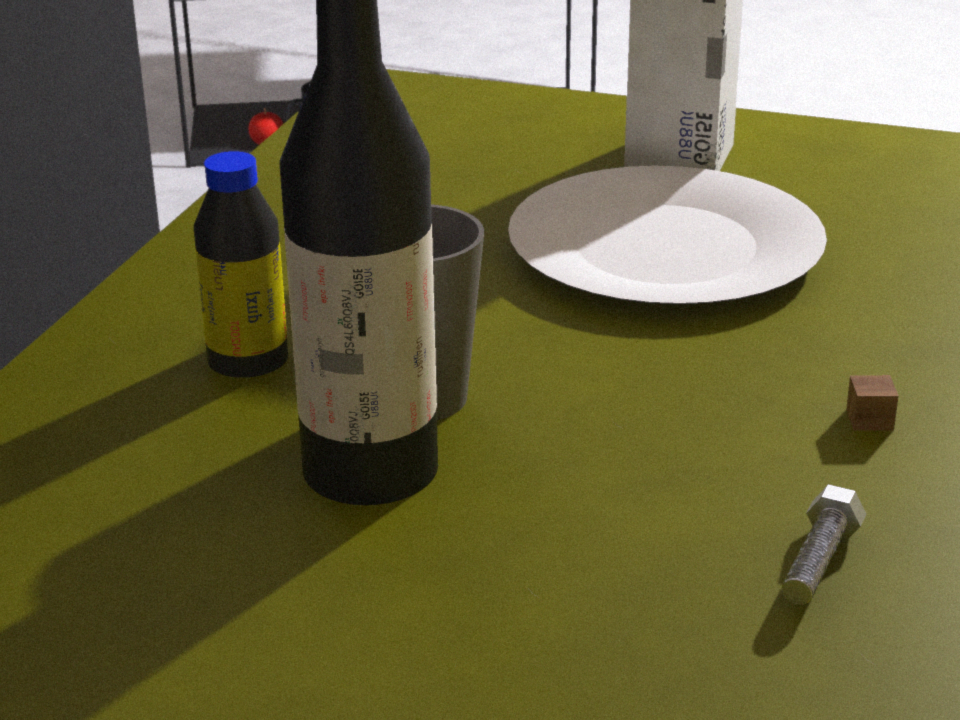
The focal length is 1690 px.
(1) I'd like the distance from the camera to the block at pixel 872,402. I need it in millimetres. Just the number.
Solution: 966
(2) Depth-wise, which is further back, the plate at pixel 667,234 or the bolt at pixel 822,540?
Solution: plate
(3) What distance is the spot at 341,385 from the camera at in millimetres? Just the number.
Solution: 879
(4) How far from the camera would you say the bottle at pixel 239,271 is in millimetres? Just the number.
Solution: 999
(5) Please verify whether the lens is less than 2000 millimeters from the spot at 713,177.
Solution: Yes
(6) Distance of the spot at 725,44 from the lens in millimetres? Just the number.
Solution: 1235
(7) Which is closer: the spot at 419,459, the spot at 675,276?
Solution: spot at 419,459
(8) What's the range from the camera to the spot at 282,370 in millimetres? Just the number.
Solution: 1042
